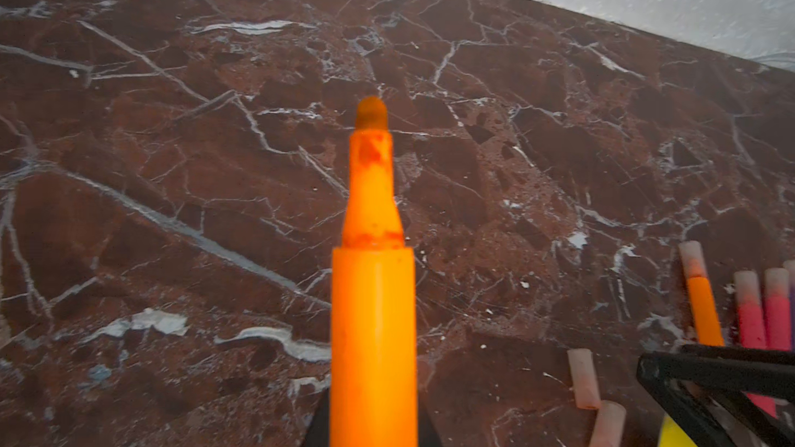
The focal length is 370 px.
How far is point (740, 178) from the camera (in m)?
0.437
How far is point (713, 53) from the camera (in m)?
0.587
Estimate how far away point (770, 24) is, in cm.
60.1
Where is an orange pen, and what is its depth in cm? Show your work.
Location: (373, 435)
Endpoints: (332, 314), (415, 312)
Apparent size = √((415 - 332)² + (314 - 312)²) = 83 px
Real size ≈ 1.5 cm
Depth = focal length × real size / apparent size = 370 × 1.5 / 83 = 6.7 cm
